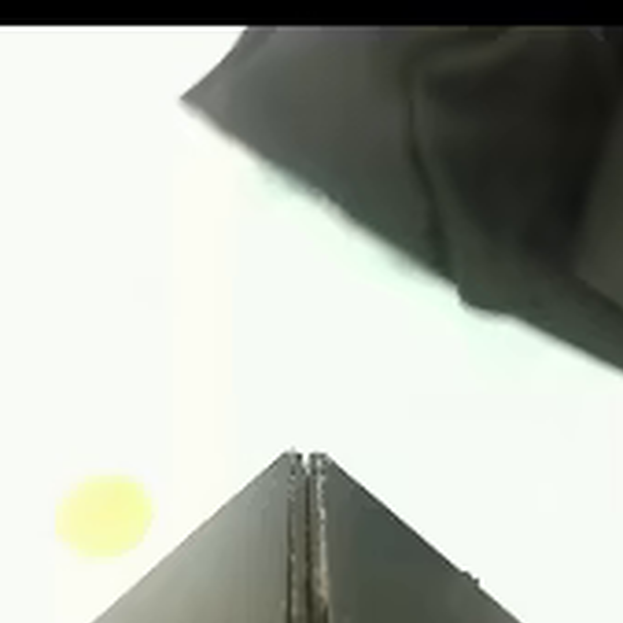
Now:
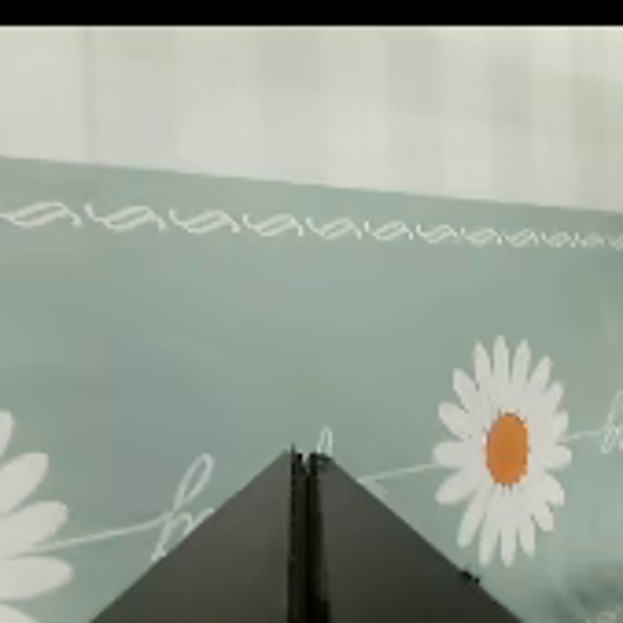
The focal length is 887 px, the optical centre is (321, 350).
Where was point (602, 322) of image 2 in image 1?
out of view
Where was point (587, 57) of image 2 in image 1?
out of view
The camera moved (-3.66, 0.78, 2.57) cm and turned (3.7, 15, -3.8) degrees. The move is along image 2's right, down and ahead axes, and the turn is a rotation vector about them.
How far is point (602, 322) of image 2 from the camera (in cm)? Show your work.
Match in image 1: out of view, so can't triangulate
Depth by eye: about 52.8 cm
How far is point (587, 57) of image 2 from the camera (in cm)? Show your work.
Match in image 1: out of view, so can't triangulate
Depth by eye: about 51.9 cm
